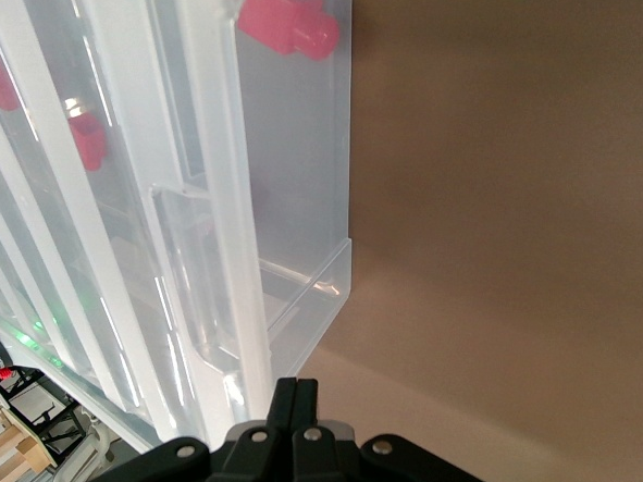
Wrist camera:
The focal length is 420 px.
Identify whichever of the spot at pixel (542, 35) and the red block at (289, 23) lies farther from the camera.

the red block at (289, 23)

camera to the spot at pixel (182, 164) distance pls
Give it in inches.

5.4 inches

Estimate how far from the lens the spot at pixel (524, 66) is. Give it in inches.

8.7 inches

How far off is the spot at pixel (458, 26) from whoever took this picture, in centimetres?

22.9 centimetres

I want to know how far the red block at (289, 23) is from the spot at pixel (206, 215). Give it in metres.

0.157 metres

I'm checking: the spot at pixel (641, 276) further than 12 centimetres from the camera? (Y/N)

Y

